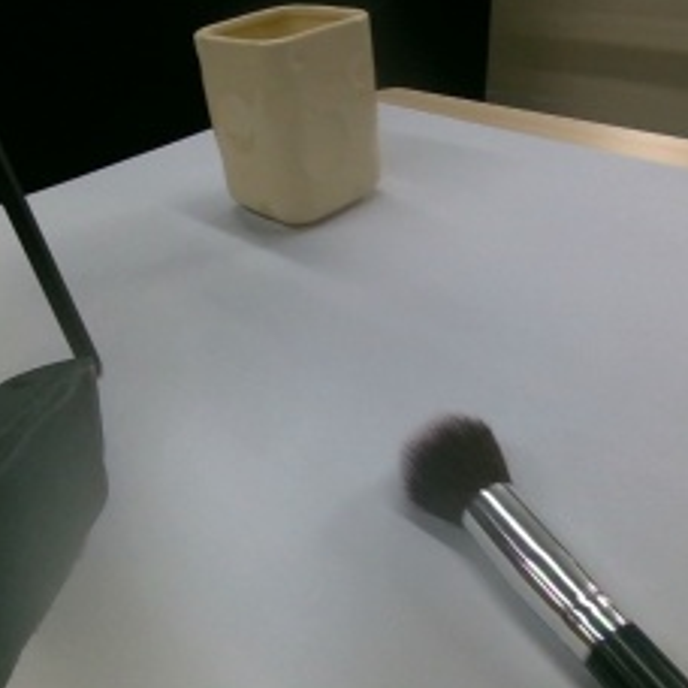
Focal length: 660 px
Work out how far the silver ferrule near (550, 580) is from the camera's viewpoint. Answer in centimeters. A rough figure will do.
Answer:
17
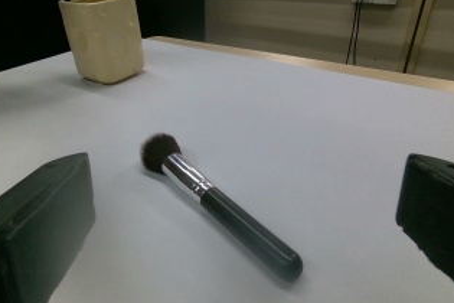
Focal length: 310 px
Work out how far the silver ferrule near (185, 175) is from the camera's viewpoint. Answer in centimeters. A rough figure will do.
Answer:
23
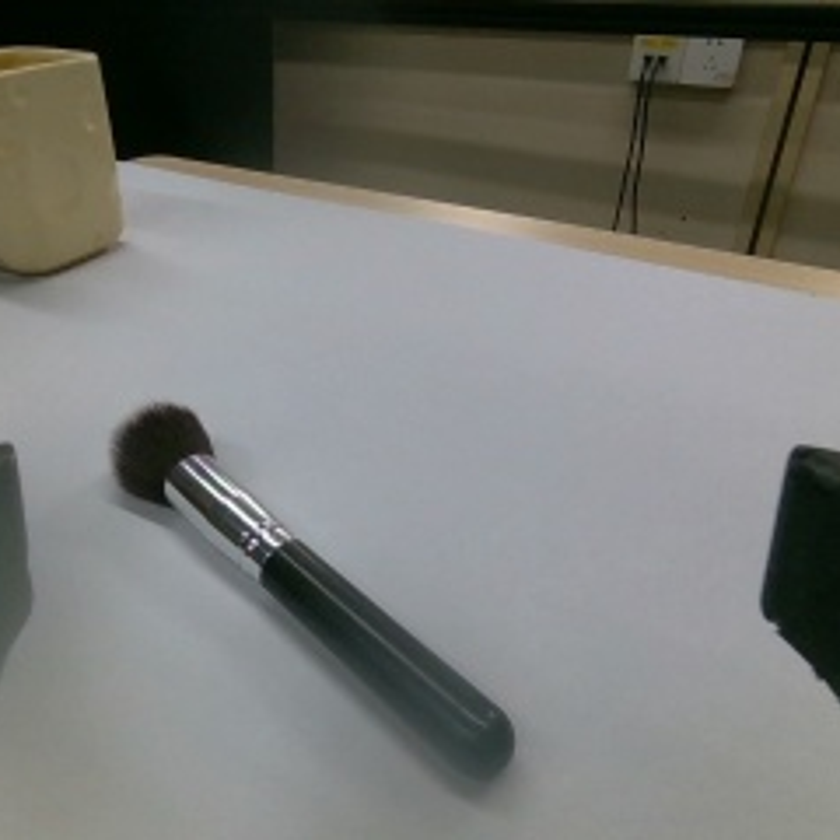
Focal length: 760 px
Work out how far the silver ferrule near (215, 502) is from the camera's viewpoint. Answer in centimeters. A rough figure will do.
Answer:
23
